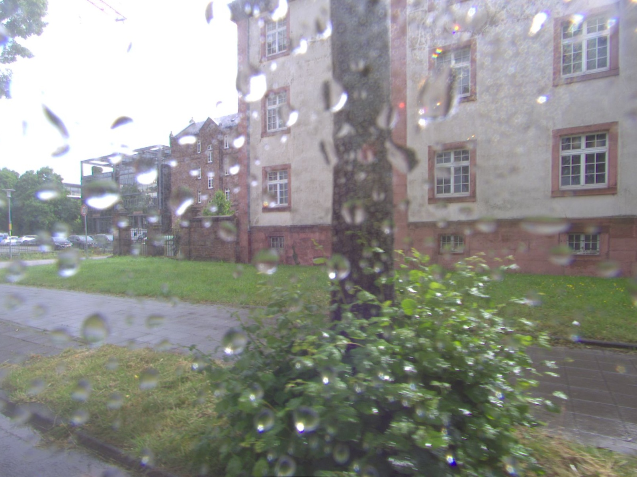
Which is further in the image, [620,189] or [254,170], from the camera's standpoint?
[254,170]

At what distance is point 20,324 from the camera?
20.1 ft

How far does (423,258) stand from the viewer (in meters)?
2.64

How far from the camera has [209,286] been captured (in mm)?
9658

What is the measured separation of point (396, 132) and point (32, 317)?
7.16 meters

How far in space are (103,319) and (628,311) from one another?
8.43 m

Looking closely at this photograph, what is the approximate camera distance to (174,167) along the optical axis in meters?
65.9

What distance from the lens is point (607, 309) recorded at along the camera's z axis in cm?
633

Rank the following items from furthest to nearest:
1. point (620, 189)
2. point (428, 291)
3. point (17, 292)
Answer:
1. point (620, 189)
2. point (17, 292)
3. point (428, 291)

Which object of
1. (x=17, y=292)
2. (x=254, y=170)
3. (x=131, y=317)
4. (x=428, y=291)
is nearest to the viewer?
(x=428, y=291)

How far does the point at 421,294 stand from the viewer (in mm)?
3034

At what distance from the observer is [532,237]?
42.2ft

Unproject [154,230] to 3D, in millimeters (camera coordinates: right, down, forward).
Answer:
(-9268, -419, 21609)

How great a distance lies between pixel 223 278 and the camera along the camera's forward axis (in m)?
10.9

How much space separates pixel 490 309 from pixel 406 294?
4430 millimetres

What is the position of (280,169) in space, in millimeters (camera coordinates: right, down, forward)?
(-1719, -2978, 17592)

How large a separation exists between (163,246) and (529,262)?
18088 millimetres

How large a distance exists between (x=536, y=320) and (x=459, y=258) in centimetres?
839

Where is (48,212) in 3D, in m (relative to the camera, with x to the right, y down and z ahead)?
(-50.46, -4.71, 70.30)

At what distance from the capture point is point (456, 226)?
13.9m

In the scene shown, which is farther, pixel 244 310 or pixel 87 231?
pixel 87 231

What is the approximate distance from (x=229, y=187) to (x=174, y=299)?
53.2 m

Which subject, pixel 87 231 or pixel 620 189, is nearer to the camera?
pixel 620 189
